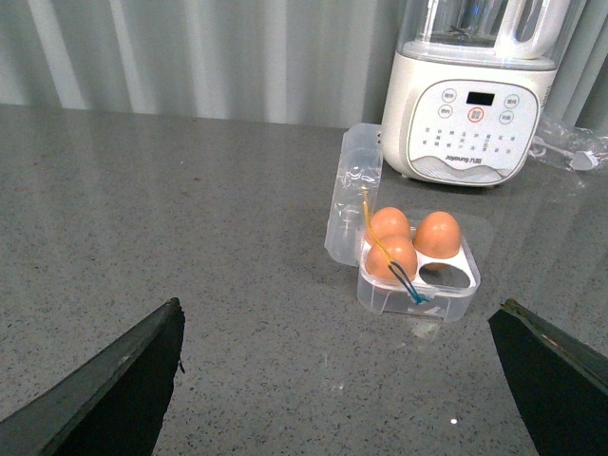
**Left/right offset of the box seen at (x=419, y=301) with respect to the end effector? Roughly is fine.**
9 centimeters to the right

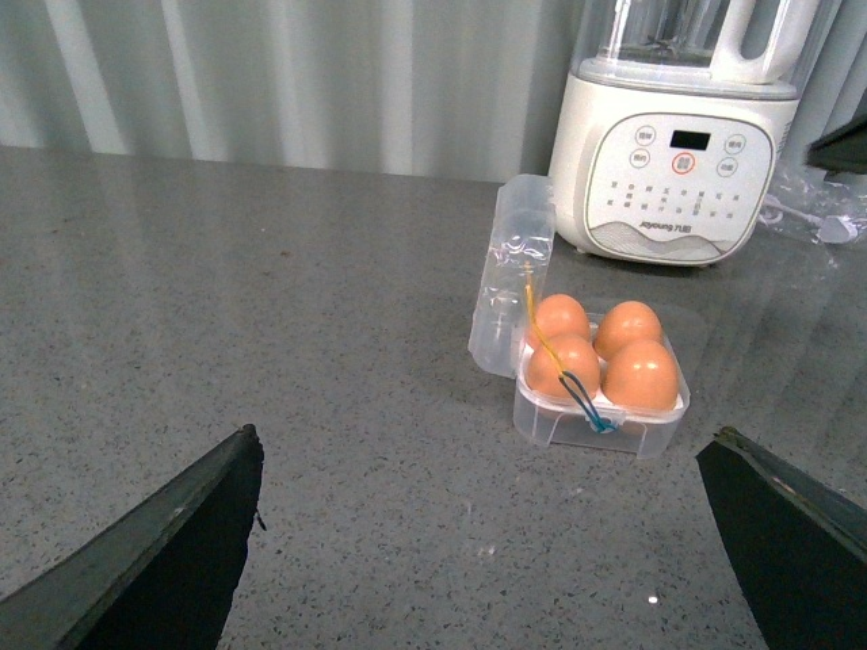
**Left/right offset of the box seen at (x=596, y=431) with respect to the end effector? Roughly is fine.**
8 centimeters to the right

